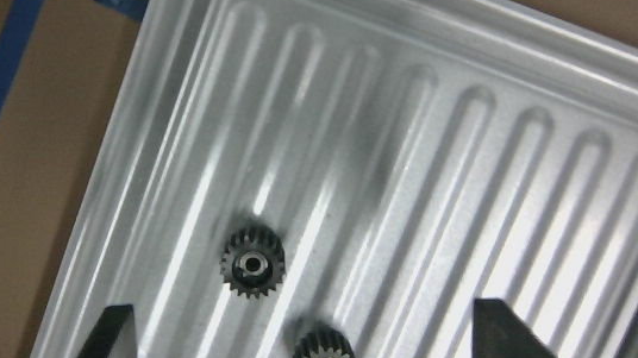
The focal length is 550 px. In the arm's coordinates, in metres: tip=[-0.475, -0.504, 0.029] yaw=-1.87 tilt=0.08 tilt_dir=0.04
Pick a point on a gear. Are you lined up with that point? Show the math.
Gear: at (252, 267)
Where the gripper would land: (297, 282)
Gap right in the image ≈ -0.014 m
Gap up in the image ≈ 0.008 m
Image right, in the arm's axes = (cos(yaw), sin(yaw)) = (cos(-1.87), sin(-1.87)) = (-0.295, -0.956)
Image up, in the arm's axes = (-sin(yaw), cos(yaw)) = (0.956, -0.295)
Move = gap right × image right + gap up × image up = -0.014 × (-0.295, -0.956) + 0.008 × (0.956, -0.295) = (0.012, 0.011) m
New position = tip + move = (-0.475, -0.504) + (0.012, 0.011) = (-0.463, -0.493) m
Length of the move = √(0.012² + 0.011²) = 0.016 m
Lined up (within 0.02 m)? 0.016 < 0.02, so yes
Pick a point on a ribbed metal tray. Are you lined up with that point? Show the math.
Ribbed metal tray: at (430, 136)
Where the gripper would land: (297, 282)
Gap right in the image ≈ 0.045 m
Gap up in the image ≈ 0.051 m
Image right, in the arm's axes = (cos(yaw), sin(yaw)) = (cos(-1.87), sin(-1.87)) = (-0.295, -0.956)
Image up, in the arm's axes = (-sin(yaw), cos(yaw)) = (0.956, -0.295)
Move = gap right × image right + gap up × image up = 0.045 × (-0.295, -0.956) + 0.051 × (0.956, -0.295) = (0.035, -0.058) m
New position = tip + move = (-0.475, -0.504) + (0.035, -0.058) = (-0.440, -0.562) m
Length of the move = √(0.035² + (-0.058)²) = 0.068 m
Lined up (within 0.02 m)? 0.068 ≥ 0.02, so no
